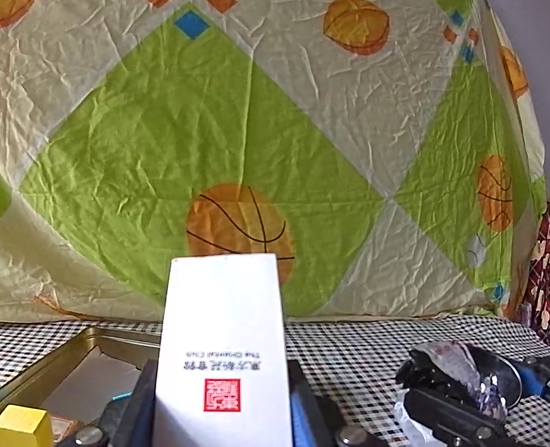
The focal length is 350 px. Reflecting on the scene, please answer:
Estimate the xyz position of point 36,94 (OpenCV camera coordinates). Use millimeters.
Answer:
(-301, -188, 359)

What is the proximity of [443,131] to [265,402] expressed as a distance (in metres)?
0.628

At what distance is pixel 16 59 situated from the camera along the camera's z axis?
13.46 inches

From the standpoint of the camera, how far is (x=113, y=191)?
1.344 ft

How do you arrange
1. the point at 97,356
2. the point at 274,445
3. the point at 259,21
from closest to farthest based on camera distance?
1. the point at 274,445
2. the point at 97,356
3. the point at 259,21

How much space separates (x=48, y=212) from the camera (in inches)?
15.44

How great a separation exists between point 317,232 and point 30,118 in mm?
432

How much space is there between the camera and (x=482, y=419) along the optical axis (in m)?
0.110

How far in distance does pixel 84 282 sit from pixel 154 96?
27.3 centimetres

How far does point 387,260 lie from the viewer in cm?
55.5

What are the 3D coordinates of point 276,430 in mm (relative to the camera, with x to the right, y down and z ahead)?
(2, 57, 85)

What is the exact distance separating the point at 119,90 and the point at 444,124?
54.5 cm

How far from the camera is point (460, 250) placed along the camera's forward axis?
0.611 metres

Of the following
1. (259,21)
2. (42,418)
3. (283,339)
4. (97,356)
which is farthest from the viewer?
(259,21)

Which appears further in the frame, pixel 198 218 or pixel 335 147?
pixel 335 147

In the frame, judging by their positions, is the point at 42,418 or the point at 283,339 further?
the point at 42,418

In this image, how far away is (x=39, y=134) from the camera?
14.46 inches

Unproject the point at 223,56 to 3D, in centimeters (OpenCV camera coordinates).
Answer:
(-6.2, -23.5, 44.3)

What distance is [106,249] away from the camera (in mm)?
423

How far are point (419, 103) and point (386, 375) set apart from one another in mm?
451

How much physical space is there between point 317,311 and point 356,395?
20.2 cm

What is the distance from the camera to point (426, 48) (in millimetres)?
566

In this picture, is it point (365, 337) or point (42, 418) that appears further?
point (365, 337)
